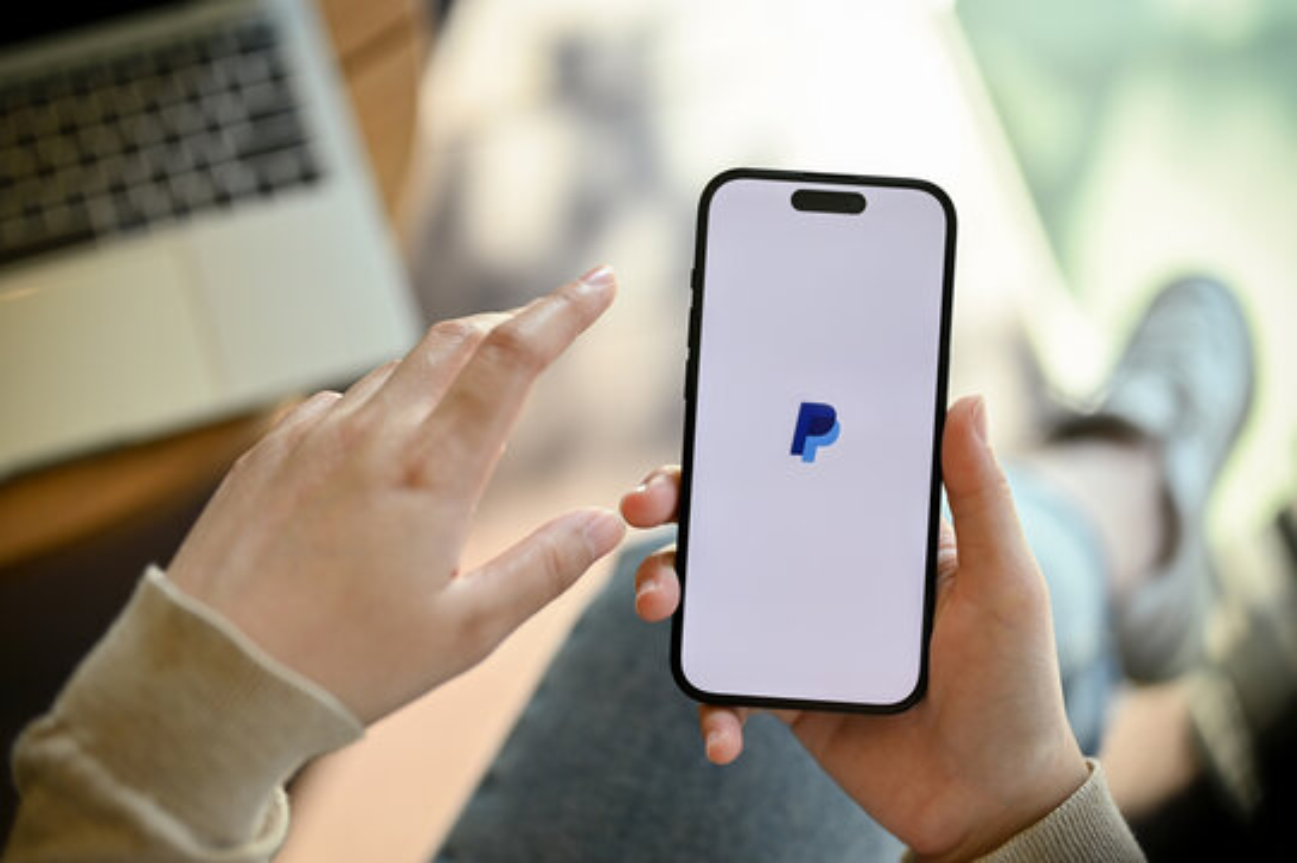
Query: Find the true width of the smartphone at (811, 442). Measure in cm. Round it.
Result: About 7 cm.
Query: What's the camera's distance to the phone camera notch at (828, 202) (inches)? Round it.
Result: I'd estimate 19 in.
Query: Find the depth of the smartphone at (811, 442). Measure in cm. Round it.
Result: 47 cm, roughly.
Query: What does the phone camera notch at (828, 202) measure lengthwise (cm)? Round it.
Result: Approximately 2 cm.
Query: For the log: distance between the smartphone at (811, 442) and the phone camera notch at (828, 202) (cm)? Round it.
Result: They're about 7 cm apart.
